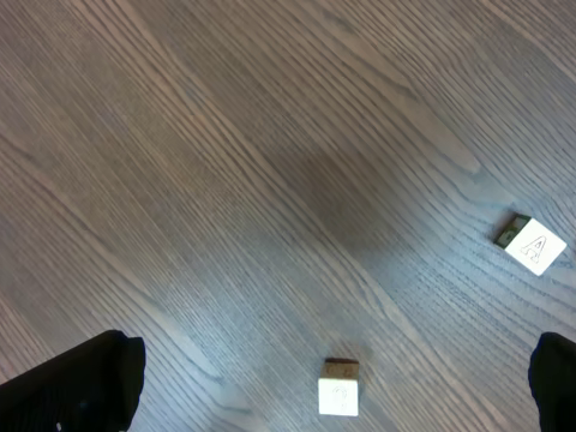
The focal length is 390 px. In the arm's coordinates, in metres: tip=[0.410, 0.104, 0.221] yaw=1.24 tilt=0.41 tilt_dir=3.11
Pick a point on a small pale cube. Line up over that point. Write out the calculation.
Small pale cube: at (337, 383)
Where the gripper would land: (355, 240)
Offset right in the picture ≈ -0.011 m
Offset up in the picture ≈ -0.109 m
Picture right, in the arm's axes = (cos(yaw), sin(yaw)) = (cos(1.24), sin(1.24)) = (0.325, 0.946)
Picture up, in the arm's axes = (-sin(yaw), cos(yaw)) = (-0.946, 0.325)
Move = offset right * picture right + offset up * picture up = -0.011 * (0.325, 0.946) + (-0.109) * (-0.946, 0.325) = (0.100, -0.046) m
Target = tip + move = (0.410, 0.104) + (0.100, -0.046) = (0.510, 0.058) m
Distance to move = sqrt(0.100^2 + (-0.046)^2) = 0.110 m
Already lined up (within 0.02 m)? 0.110 >= 0.02, so no
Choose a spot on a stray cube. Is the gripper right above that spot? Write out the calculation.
Stray cube: at (527, 240)
Where the gripper would land: (355, 240)
Offset right in the picture ≈ 0.121 m
Offset up in the picture ≈ 0.008 m
Picture right, in the arm's axes = (cos(yaw), sin(yaw)) = (cos(1.24), sin(1.24)) = (0.325, 0.946)
Picture up, in the arm's axes = (-sin(yaw), cos(yaw)) = (-0.946, 0.325)
Move = offset right * picture right + offset up * picture up = 0.121 * (0.325, 0.946) + 0.008 * (-0.946, 0.325) = (0.032, 0.117) m
Target = tip + move = (0.410, 0.104) + (0.032, 0.117) = (0.442, 0.221) m
Distance to move = sqrt(0.032^2 + 0.117^2) = 0.121 m
Lined up (within 0.02 m)? 0.121 >= 0.02, so no
